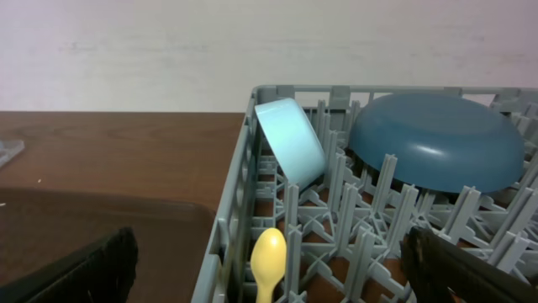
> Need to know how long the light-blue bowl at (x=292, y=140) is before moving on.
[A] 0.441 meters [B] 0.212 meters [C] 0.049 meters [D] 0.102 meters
[D] 0.102 meters
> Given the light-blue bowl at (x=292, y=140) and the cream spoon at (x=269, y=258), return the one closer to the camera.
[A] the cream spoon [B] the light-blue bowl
[A] the cream spoon
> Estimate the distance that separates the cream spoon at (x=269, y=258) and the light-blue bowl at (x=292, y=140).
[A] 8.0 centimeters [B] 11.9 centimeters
[B] 11.9 centimeters
